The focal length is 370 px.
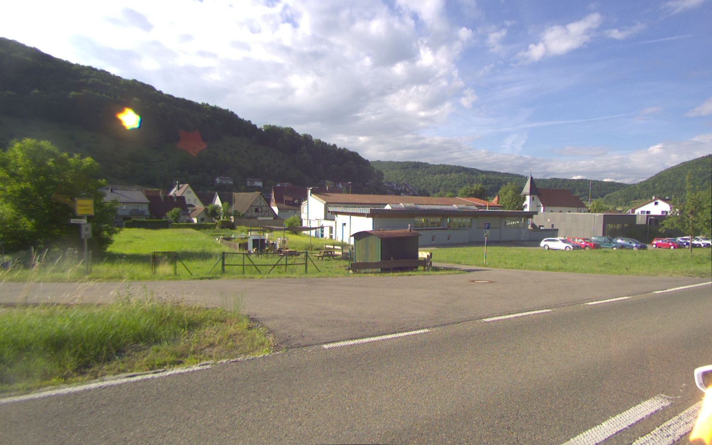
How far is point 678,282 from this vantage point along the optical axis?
33.4ft

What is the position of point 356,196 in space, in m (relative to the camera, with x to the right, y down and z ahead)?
(-0.53, -5.35, 70.57)

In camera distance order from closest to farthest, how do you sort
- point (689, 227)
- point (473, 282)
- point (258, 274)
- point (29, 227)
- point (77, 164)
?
point (473, 282) → point (258, 274) → point (29, 227) → point (77, 164) → point (689, 227)

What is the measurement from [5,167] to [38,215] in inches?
240

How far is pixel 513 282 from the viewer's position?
10.8m

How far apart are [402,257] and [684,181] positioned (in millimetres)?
32199

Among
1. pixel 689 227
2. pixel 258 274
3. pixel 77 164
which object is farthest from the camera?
pixel 689 227

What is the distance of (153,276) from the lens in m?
14.4

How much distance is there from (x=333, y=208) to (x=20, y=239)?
131 ft

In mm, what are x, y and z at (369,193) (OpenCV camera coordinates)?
(2290, -6344, 75971)

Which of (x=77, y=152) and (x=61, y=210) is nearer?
(x=61, y=210)

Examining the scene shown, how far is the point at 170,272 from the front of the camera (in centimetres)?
1594

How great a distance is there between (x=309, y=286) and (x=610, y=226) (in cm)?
7844

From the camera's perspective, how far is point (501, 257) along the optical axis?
27117 millimetres

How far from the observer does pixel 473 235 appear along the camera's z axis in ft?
189

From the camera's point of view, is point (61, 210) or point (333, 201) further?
point (333, 201)

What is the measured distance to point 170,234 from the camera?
5074 centimetres

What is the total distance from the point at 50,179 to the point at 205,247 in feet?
38.9

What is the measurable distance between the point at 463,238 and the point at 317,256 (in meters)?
31.1

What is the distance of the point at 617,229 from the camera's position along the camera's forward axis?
235 ft

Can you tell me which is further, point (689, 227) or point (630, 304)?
point (689, 227)

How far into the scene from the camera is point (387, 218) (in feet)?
165

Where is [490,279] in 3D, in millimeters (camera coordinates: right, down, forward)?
(4259, 1672, 11816)
